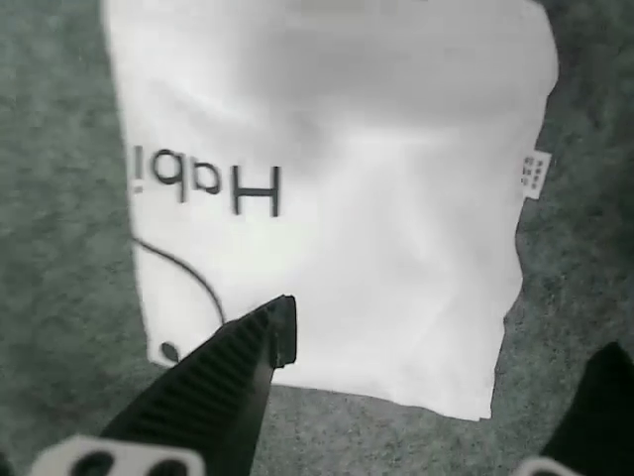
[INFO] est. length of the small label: 1.8 centimetres
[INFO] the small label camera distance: 17.3 centimetres
